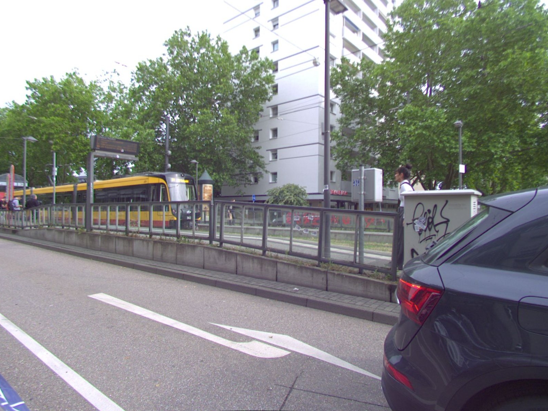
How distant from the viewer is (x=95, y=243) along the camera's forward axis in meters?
10.5

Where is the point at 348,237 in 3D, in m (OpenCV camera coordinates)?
(3.16, 1.32, 14.66)

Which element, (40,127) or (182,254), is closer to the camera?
(182,254)

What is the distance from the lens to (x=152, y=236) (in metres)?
8.95

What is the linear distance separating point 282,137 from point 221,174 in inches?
399

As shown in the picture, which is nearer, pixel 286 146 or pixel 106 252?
pixel 106 252

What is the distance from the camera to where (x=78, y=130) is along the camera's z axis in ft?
132

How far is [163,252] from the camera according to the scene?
8186 millimetres

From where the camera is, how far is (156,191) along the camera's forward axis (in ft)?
62.8

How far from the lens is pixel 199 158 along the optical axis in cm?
3726

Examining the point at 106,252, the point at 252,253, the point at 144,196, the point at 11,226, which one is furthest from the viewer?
the point at 144,196

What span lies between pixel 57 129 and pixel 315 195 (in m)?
29.6

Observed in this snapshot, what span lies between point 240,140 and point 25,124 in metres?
26.4

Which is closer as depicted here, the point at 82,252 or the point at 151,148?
the point at 82,252

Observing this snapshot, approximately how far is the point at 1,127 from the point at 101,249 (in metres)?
51.1

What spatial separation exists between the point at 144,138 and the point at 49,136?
14.2m

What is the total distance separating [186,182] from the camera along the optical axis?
1937cm

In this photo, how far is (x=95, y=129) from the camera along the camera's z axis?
48.4m

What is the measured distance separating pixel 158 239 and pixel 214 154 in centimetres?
2862

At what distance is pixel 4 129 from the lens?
4770 centimetres

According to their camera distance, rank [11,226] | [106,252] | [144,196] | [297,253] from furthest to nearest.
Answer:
[144,196]
[11,226]
[106,252]
[297,253]

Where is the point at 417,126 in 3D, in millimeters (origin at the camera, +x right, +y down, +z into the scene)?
(10334, -5530, 25034)

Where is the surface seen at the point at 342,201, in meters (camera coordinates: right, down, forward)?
(8.28, -0.49, 41.86)
